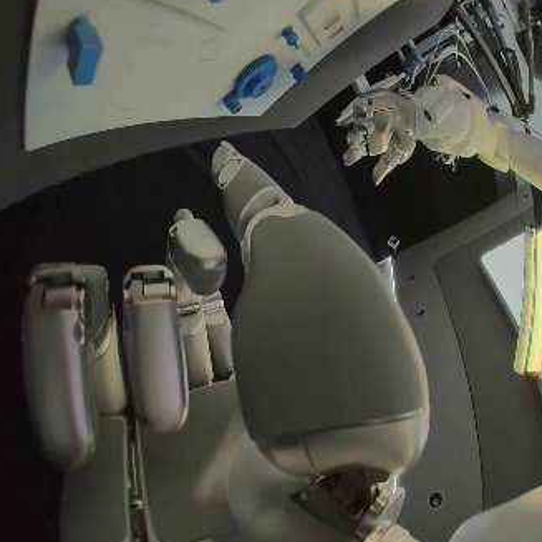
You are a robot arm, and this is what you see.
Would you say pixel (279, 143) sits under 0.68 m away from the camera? No.
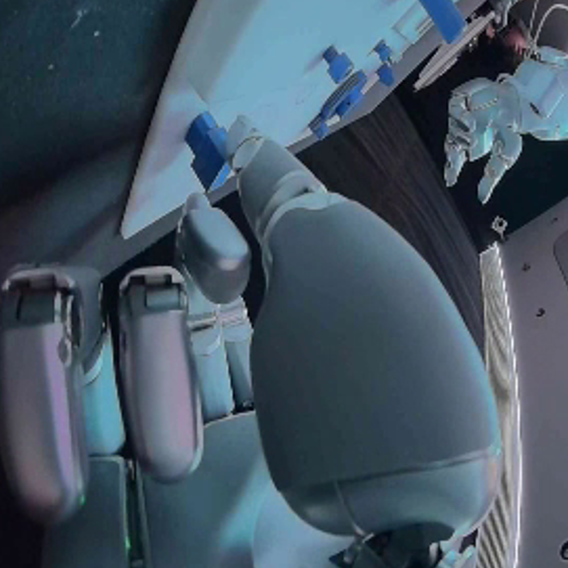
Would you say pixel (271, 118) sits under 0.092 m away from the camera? No.
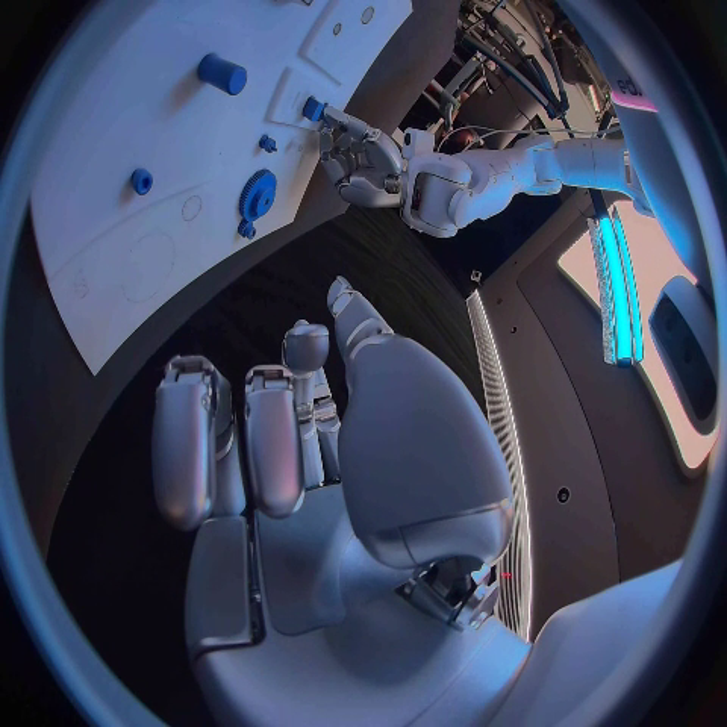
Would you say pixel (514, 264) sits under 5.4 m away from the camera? Yes.
